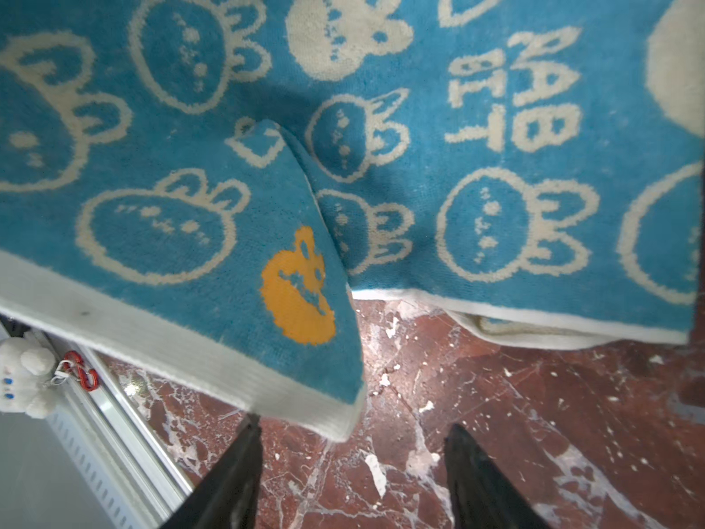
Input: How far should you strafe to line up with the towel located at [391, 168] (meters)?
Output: 0.023 meters to the right, roughly.
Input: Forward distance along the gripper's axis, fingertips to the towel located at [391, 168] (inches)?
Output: Around 3.7 inches forward.
